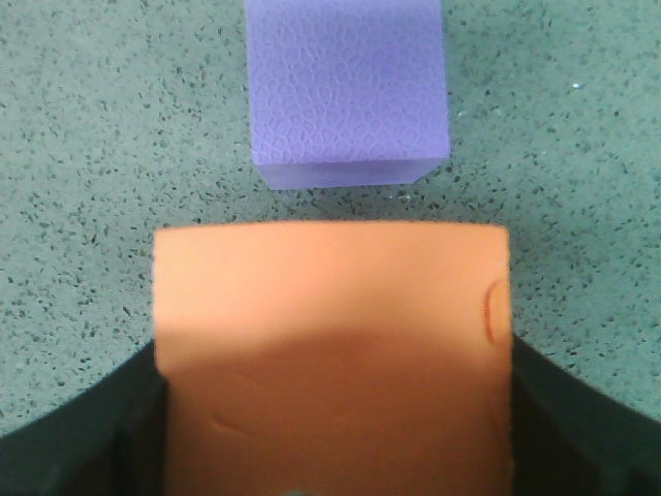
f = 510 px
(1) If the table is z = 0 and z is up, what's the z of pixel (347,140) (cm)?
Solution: 6.0
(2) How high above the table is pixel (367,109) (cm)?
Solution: 6.0
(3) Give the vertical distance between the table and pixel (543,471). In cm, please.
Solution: 13.4
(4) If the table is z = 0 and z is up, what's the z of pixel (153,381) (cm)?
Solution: 12.7
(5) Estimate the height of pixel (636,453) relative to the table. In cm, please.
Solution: 14.6
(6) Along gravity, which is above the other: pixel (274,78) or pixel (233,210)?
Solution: pixel (274,78)
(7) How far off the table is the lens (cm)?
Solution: 21.2
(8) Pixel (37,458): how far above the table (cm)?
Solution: 14.6
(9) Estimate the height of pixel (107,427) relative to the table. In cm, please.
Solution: 14.0
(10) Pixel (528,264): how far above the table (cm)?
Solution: 0.0
